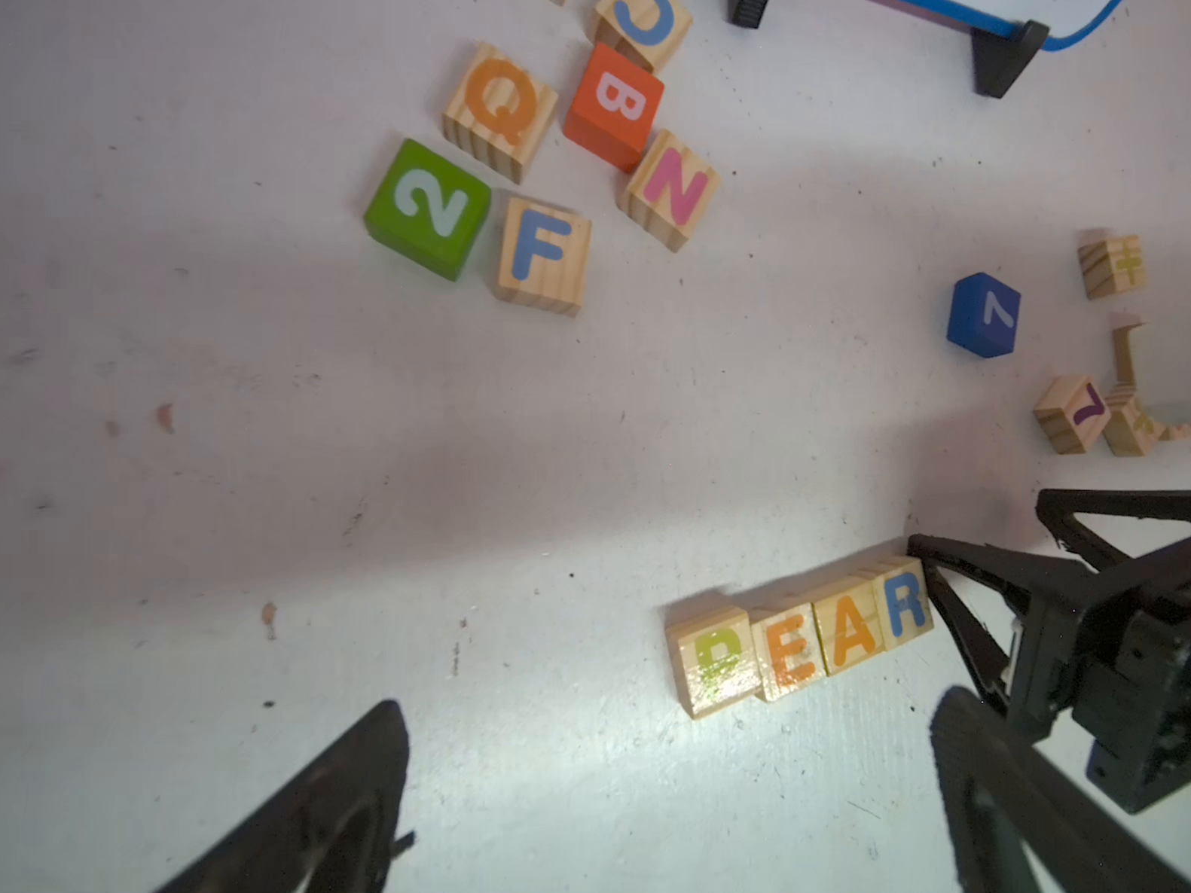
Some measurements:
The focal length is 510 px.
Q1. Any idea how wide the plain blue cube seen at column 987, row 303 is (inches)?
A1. About 1.3 in.

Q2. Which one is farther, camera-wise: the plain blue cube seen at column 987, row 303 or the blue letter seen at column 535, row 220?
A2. The plain blue cube.

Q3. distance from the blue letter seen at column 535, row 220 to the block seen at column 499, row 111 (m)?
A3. About 0.037 m.

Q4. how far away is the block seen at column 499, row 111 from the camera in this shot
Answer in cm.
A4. About 17.4 cm.

